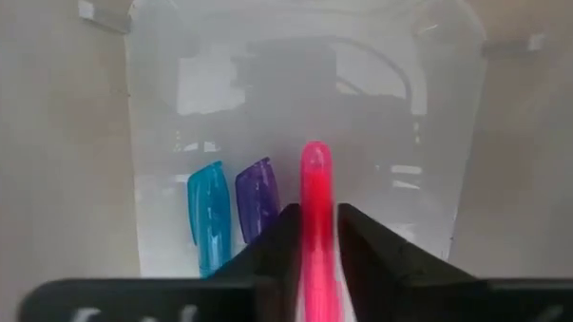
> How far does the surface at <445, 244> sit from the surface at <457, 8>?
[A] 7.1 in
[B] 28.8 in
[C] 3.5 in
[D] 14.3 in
C
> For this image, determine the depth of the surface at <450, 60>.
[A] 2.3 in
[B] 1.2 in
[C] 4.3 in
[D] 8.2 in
C
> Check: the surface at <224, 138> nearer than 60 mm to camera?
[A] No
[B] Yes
A
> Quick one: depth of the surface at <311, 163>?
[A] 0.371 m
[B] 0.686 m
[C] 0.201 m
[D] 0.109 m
D
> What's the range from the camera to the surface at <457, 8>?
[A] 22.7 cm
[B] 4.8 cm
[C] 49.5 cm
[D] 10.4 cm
D
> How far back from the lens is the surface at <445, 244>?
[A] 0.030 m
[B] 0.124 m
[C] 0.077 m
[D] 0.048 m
B
